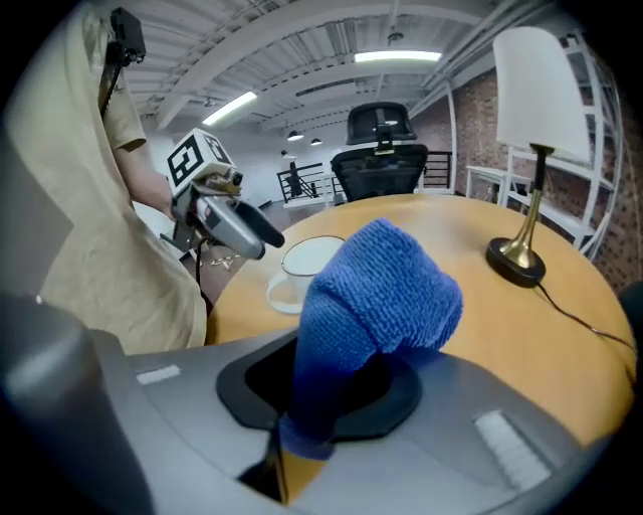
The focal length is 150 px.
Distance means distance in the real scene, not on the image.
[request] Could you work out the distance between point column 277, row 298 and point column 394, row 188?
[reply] 0.898 m
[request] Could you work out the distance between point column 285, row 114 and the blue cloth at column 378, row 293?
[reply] 5.444 m
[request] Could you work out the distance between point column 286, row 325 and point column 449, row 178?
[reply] 4.123 m
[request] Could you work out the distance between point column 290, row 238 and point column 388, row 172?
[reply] 0.656 m
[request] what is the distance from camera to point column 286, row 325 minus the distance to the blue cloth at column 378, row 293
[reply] 0.135 m
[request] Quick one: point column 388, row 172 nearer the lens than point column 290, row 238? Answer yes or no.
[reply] no
